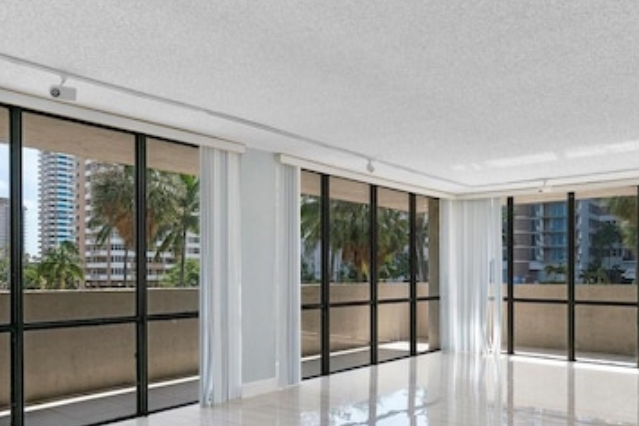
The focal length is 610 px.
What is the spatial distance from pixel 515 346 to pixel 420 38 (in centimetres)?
830

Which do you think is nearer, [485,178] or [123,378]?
[123,378]

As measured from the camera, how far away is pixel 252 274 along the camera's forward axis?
6.98 m

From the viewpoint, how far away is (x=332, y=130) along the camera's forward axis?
248 inches

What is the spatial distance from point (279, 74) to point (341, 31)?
0.90 metres

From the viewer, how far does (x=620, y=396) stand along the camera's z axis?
696 cm

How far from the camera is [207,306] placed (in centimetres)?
629

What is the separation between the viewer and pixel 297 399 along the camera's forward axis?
6.57m

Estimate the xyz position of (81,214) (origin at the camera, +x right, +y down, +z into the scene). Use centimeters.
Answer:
(-256, 3, 639)

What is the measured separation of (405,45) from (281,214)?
3799mm

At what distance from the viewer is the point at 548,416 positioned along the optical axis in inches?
234

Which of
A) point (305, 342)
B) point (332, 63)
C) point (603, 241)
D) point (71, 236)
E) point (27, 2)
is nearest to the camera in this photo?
point (27, 2)

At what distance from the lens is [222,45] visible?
3.95 metres

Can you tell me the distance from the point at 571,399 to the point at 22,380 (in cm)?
567

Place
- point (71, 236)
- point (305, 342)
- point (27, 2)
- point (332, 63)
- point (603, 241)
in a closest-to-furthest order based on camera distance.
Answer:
point (27, 2) < point (332, 63) < point (71, 236) < point (305, 342) < point (603, 241)

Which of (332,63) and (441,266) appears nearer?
(332,63)

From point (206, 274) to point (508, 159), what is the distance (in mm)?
4084

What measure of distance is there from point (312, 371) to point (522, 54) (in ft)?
18.1

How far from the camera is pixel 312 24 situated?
3.61m

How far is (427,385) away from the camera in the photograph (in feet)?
24.7

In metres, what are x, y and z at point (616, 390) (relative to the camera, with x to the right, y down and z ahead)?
(3.54, 2.15, 7.28)

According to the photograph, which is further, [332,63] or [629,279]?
[629,279]

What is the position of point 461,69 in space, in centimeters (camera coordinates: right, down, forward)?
(98, -99, 443)
